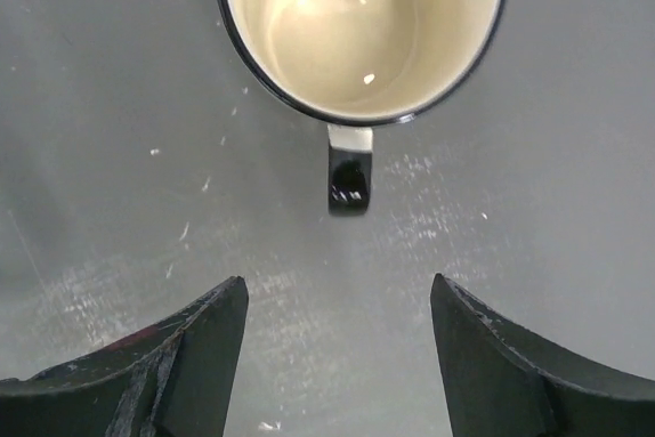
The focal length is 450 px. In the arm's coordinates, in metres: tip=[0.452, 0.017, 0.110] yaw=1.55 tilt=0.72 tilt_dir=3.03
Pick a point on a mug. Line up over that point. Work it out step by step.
Mug: at (362, 38)
Where the gripper would land: (328, 239)
Gap right in the image ≈ 0.016 m
Gap up in the image ≈ 0.100 m
Image right, in the arm's axes = (cos(yaw), sin(yaw)) = (cos(1.55), sin(1.55)) = (0.021, 1.000)
Image up, in the arm's axes = (-sin(yaw), cos(yaw)) = (-1.000, 0.021)
Move = gap right · image right + gap up · image up = 0.016 · (0.021, 1.000) + 0.100 · (-1.000, 0.021) = (-0.100, 0.018) m
New position = tip + move = (0.452, 0.017) + (-0.100, 0.018) = (0.352, 0.035) m
Length of the move = √((-0.100)² + 0.018²) = 0.102 m
Lined up to begin with (within 0.02 m)? 0.102 ≥ 0.02, so no
